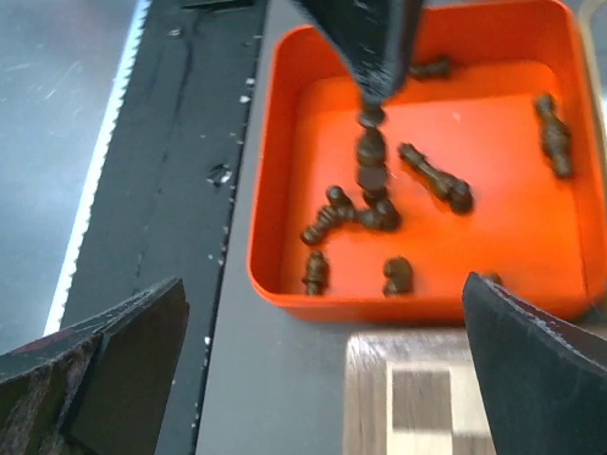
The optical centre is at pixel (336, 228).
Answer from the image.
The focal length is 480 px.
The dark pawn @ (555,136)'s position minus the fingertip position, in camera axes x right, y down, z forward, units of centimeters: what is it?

(13.7, -7.7, 14.1)

